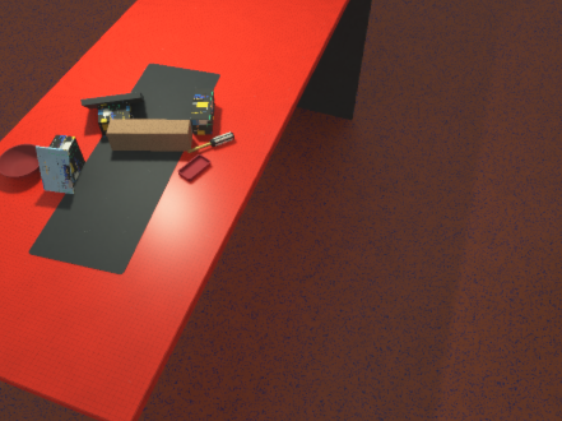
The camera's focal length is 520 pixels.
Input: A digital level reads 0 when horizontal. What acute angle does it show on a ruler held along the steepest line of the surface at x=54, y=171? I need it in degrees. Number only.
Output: 69
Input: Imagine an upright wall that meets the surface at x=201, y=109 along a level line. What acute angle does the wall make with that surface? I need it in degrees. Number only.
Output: 90
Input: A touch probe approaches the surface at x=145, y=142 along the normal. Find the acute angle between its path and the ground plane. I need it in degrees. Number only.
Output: 0
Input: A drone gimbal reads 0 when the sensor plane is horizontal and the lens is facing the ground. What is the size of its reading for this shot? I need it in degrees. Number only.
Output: 38
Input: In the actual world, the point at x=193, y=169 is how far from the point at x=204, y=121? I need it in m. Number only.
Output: 0.118
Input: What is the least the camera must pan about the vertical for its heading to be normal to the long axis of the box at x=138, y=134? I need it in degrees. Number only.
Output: 0
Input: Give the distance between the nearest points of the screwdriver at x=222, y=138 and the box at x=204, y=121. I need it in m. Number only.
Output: 0.023
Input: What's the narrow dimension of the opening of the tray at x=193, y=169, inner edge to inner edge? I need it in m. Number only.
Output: 0.033
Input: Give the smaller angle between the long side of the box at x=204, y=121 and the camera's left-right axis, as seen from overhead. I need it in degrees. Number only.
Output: 89
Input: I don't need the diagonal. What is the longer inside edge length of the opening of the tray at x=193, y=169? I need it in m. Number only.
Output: 0.066
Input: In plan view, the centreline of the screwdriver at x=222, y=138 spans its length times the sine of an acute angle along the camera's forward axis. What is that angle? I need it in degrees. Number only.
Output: 29
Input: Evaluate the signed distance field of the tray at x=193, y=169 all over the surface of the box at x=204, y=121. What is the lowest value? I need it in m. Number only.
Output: 0.071
